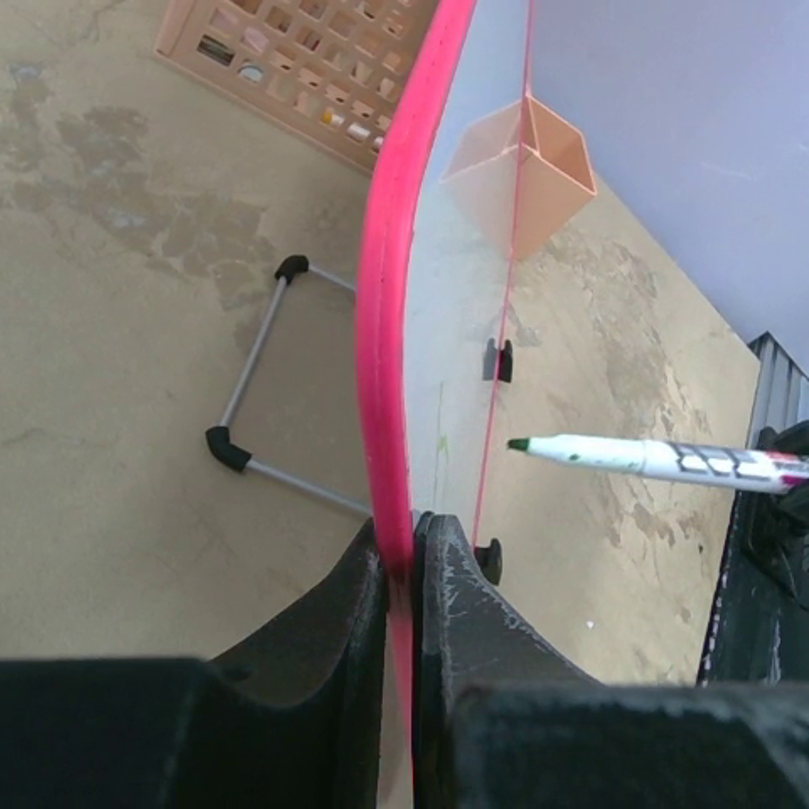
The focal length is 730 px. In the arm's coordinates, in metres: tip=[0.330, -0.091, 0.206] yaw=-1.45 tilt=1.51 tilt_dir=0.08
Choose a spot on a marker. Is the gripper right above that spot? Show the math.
Marker: pixel (750, 471)
Spot straight below the gripper: (137, 736)
Offset right in the picture ≈ 0.082 m
Offset up in the picture ≈ 0.030 m
Picture right, in the arm's axes = (cos(yaw), sin(yaw)) = (cos(-1.45), sin(-1.45)) = (0.121, -0.993)
Picture up, in the arm's axes = (-sin(yaw), cos(yaw)) = (0.993, 0.121)
Move = offset right * picture right + offset up * picture up = 0.082 * (0.121, -0.993) + 0.030 * (0.993, 0.121) = (0.040, -0.078) m
Target = tip + move = (0.330, -0.091) + (0.040, -0.078) = (0.370, -0.169) m
Length of the move = sqrt(0.040^2 + (-0.078)^2) = 0.088 m
Lined up (within 0.02 m)? 0.088 >= 0.02, so no
